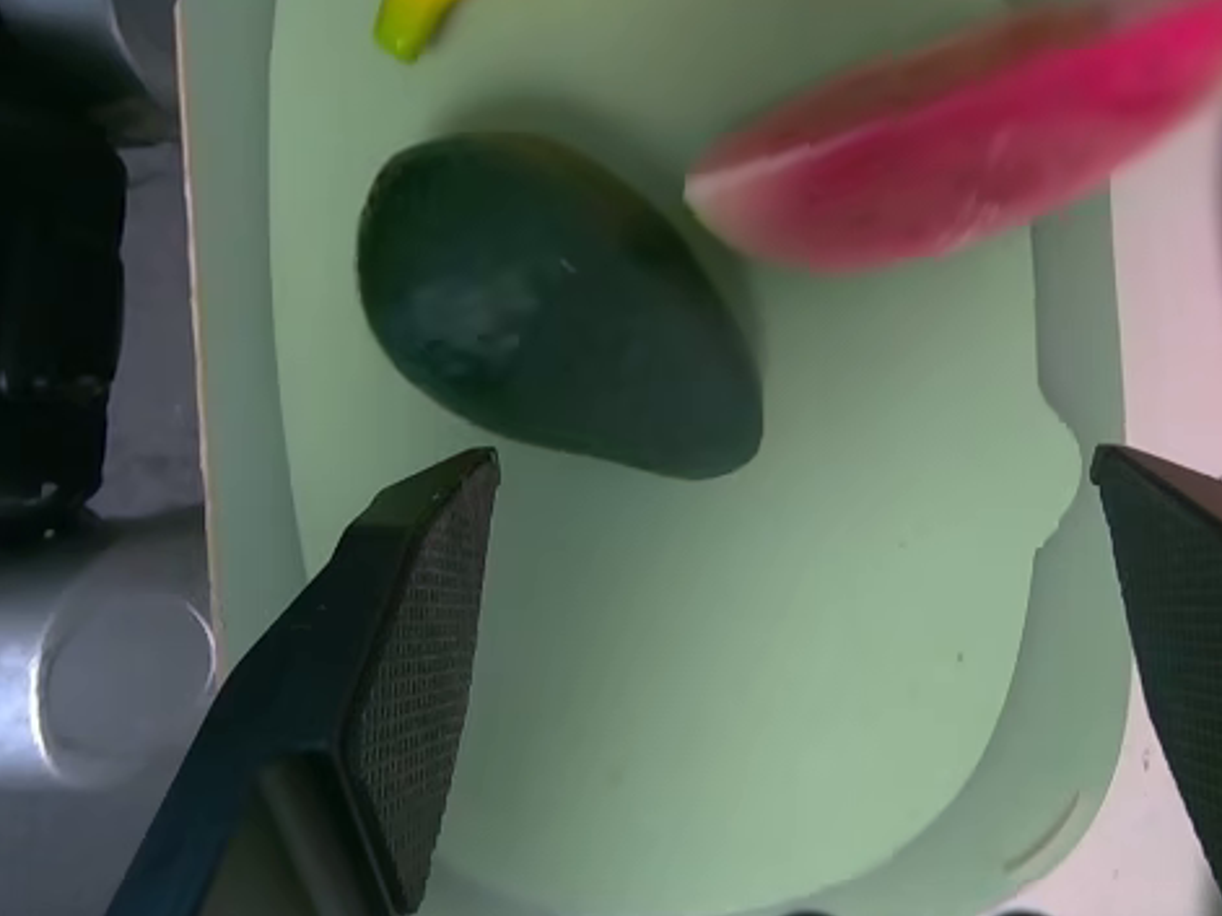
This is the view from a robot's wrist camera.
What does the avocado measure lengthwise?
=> 81 millimetres
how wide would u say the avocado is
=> 57 millimetres
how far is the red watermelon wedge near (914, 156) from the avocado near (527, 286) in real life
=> 76 millimetres
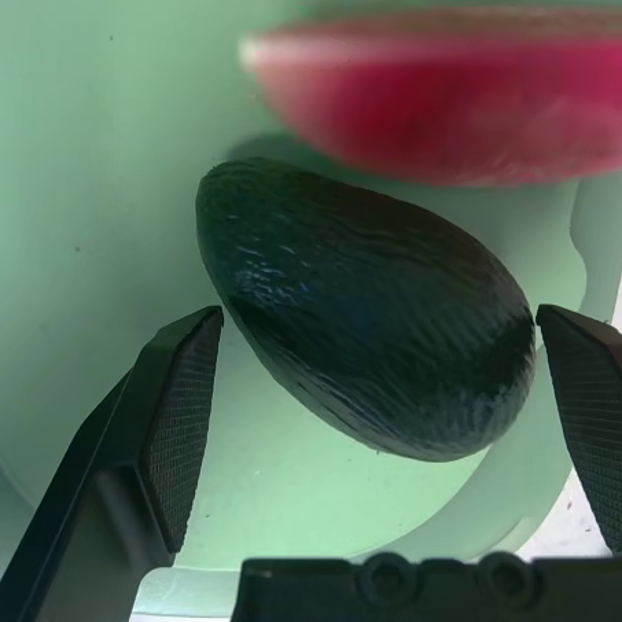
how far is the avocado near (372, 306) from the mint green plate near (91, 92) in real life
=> 98 millimetres
